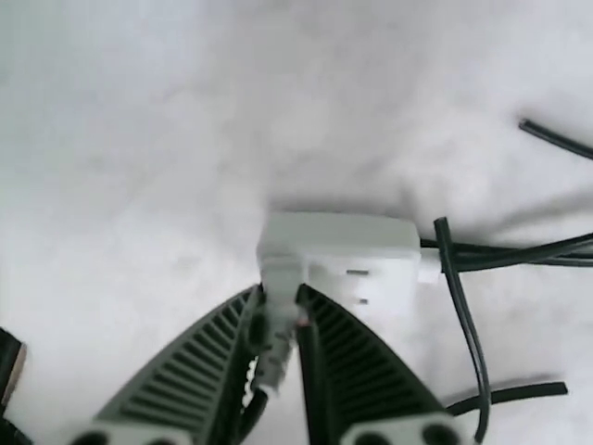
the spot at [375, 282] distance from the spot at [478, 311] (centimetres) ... 4
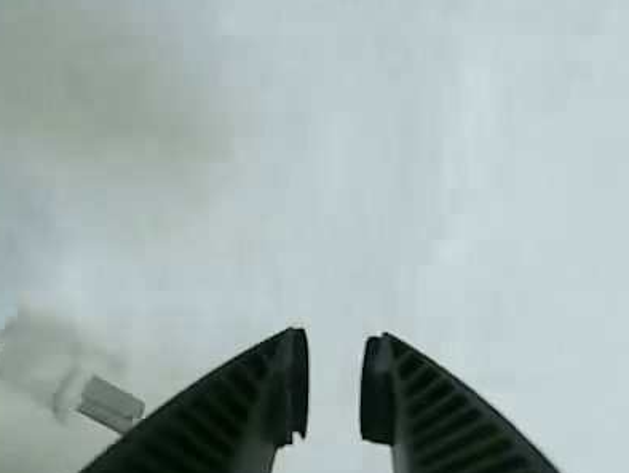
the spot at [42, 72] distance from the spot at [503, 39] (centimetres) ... 11
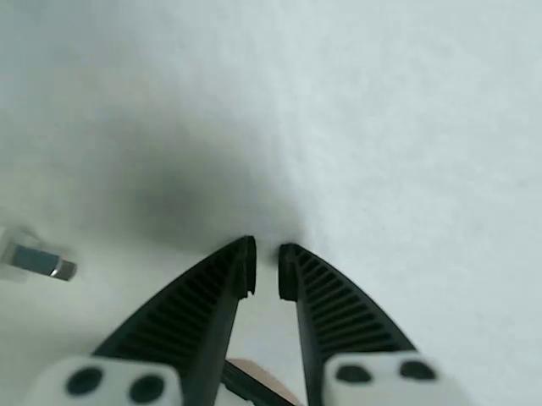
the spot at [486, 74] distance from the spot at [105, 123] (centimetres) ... 10
